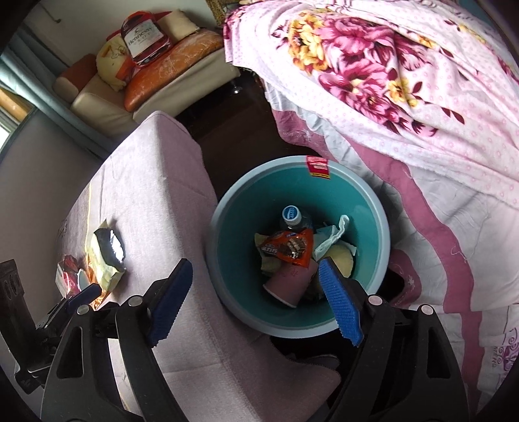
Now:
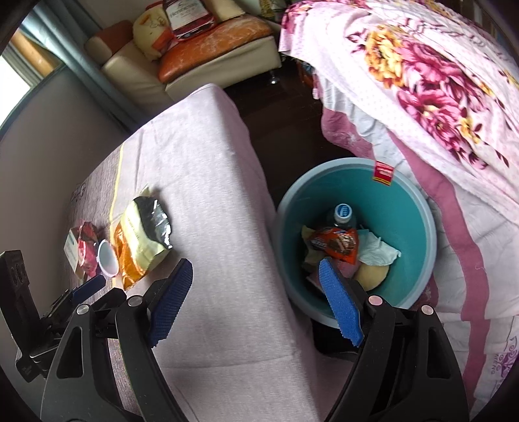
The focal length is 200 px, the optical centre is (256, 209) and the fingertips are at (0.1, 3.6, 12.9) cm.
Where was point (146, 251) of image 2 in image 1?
[106, 274]
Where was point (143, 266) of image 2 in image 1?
[105, 287]
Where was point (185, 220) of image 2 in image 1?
[133, 245]
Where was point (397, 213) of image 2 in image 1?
[346, 205]
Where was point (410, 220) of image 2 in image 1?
[359, 211]
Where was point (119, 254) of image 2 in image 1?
[91, 280]
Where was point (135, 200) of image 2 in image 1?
[95, 233]
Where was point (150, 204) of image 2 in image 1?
[107, 234]
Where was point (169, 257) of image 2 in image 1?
[124, 278]
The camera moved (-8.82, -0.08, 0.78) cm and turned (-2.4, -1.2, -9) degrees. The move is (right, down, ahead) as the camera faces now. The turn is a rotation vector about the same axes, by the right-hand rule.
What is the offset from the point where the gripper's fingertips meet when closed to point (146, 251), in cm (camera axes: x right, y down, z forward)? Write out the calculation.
In image 1: (106, 274)
Lens distortion: too large to triangulate
Depth ≈ 21.3 cm
Right of the camera ≈ -13.3 cm
Down from the camera ≈ 5.0 cm
Offset = (right, down, depth) − fingertips = (-13.3, 5.0, 21.3) − (0.1, 3.6, 12.9) = (-13.4, 1.4, 8.4) cm
Between the fingers? no
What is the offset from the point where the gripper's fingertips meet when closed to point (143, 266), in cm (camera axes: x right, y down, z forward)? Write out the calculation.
In image 1: (105, 287)
Lens distortion: too large to triangulate
Depth ≈ 20.6 cm
Right of the camera ≈ -13.5 cm
Down from the camera ≈ 6.8 cm
Offset = (right, down, depth) − fingertips = (-13.5, 6.8, 20.6) − (0.1, 3.6, 12.9) = (-13.6, 3.2, 7.7) cm
Between the fingers? no
